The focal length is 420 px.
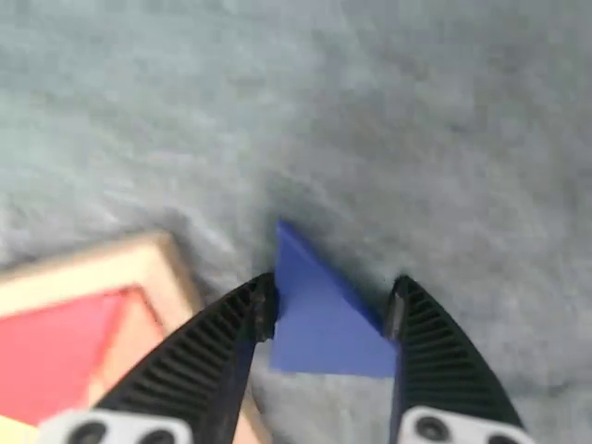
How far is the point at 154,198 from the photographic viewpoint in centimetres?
11.1

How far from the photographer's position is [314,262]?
11.4 centimetres

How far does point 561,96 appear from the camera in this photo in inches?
3.81

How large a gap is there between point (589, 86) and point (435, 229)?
0.048 meters

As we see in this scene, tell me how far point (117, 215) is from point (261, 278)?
1.68 inches

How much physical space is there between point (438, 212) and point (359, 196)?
22mm

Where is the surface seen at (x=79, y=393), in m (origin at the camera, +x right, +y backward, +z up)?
(-0.067, -0.132, -0.055)

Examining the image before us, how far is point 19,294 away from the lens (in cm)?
11.7

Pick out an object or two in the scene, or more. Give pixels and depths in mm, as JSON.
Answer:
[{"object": "dark blue triangle", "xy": [319, 324], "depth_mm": 119}, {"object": "grey tabletop", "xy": [444, 139], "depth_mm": 102}, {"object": "wooden tray", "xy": [103, 264], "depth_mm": 111}]

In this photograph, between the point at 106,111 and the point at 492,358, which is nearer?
the point at 106,111

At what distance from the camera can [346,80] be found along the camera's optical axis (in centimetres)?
9.7

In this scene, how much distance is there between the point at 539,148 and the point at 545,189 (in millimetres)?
11

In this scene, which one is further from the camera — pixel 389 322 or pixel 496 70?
pixel 389 322

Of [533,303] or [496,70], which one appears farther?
[533,303]

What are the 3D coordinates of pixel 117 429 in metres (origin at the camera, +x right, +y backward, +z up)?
(-0.029, -0.070, -0.036)

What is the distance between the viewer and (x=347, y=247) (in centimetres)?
11.6

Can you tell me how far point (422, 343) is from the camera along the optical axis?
0.319ft

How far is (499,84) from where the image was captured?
96 millimetres
